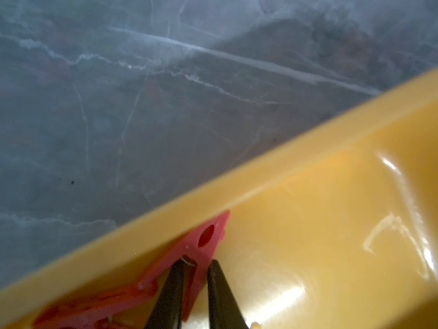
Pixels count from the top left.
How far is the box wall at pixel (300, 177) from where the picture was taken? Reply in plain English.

The camera is separated from the box wall at pixel (300, 177) by 108 millimeters.

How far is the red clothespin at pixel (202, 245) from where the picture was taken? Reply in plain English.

The camera is separated from the red clothespin at pixel (202, 245) by 92 millimeters.

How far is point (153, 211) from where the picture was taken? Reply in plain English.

The camera is separated from point (153, 211) by 94 millimeters.

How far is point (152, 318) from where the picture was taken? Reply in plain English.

The camera is separated from point (152, 318) by 59 millimeters.

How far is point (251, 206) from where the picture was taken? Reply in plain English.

The camera is separated from point (251, 206) by 103 millimeters.

